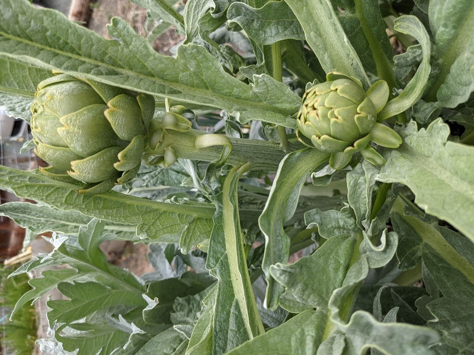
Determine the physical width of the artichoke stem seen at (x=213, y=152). My estimate is 22 millimeters.
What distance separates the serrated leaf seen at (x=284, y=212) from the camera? Roughly 532 millimeters from the viewpoint.
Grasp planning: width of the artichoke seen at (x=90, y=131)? I'd estimate 94 millimeters.
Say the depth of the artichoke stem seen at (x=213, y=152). It's 575 millimeters away.
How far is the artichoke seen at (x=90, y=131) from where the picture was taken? Its depth is about 502 millimeters.
